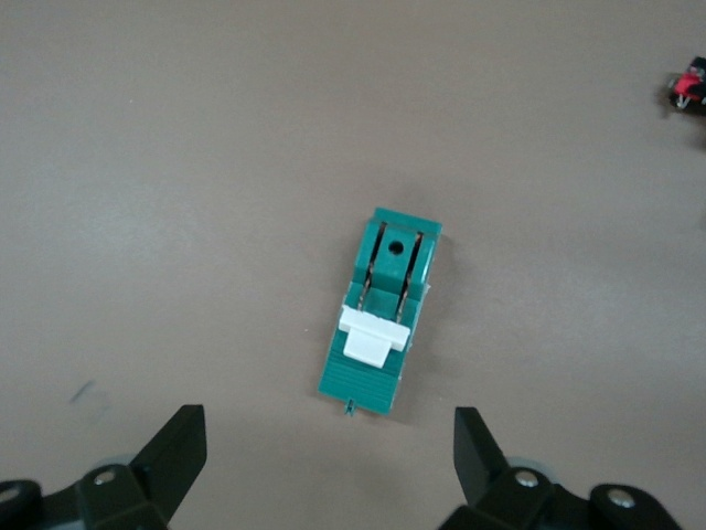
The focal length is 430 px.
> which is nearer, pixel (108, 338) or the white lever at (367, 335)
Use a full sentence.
Between pixel (108, 338) and the white lever at (367, 335), the one that comes first in depth is the white lever at (367, 335).
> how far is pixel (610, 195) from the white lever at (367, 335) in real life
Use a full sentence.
As the crow flies, the white lever at (367, 335) to pixel (610, 195) is 0.194 m.
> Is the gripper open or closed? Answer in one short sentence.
The gripper is open.
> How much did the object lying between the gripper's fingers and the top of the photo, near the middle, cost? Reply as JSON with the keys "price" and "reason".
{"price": null, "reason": "The photo can't show what the object cost."}
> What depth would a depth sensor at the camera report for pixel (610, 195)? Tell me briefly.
The camera is separated from pixel (610, 195) by 0.287 m.
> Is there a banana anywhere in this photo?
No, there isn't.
